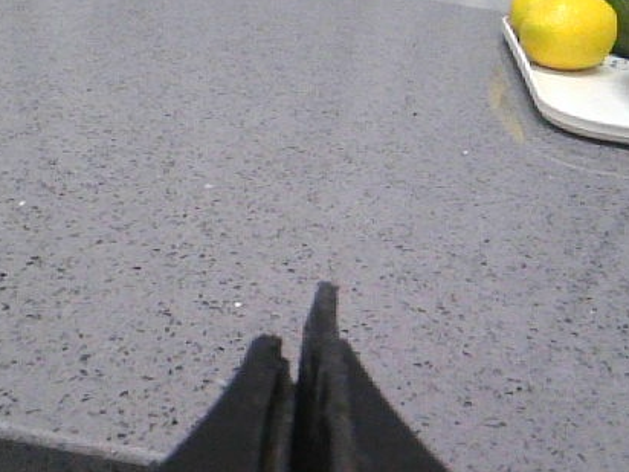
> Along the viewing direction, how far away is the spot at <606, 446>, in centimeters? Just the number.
21.4
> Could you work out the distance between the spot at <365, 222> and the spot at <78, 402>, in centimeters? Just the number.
14.8
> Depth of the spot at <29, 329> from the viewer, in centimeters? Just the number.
22.4
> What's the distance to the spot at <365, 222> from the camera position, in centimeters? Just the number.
31.2
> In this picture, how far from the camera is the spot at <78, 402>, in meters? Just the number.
0.200
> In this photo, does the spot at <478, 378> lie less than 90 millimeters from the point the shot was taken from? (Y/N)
N.
